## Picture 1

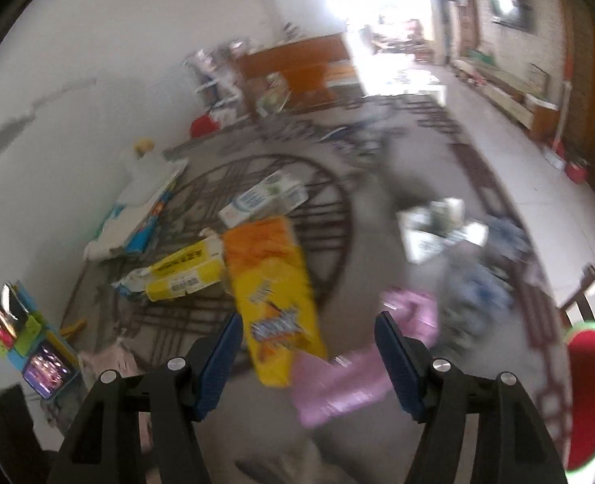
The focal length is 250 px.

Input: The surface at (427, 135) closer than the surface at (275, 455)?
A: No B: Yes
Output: A
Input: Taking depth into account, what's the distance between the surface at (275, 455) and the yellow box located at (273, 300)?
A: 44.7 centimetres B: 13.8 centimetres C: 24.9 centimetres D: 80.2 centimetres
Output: B
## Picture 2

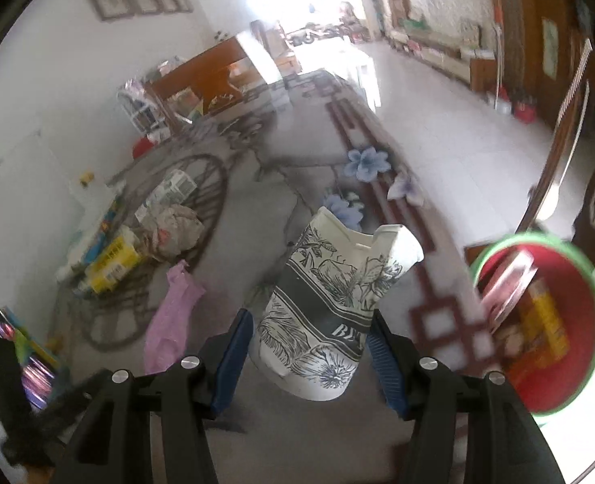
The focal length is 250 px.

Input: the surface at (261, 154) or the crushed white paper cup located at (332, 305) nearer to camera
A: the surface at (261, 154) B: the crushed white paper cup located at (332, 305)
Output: B
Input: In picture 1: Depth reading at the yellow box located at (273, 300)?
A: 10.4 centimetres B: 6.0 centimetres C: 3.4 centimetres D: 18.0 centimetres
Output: D
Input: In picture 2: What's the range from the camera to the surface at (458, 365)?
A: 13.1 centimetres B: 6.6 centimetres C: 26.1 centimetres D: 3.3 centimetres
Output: A
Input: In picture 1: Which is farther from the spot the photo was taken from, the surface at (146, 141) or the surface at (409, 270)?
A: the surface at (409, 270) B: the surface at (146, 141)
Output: B
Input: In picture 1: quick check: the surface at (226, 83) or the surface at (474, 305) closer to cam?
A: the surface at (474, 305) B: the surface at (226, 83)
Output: A
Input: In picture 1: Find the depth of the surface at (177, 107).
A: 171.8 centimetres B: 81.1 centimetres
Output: B
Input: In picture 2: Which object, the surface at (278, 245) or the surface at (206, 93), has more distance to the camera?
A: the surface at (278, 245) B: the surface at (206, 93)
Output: B
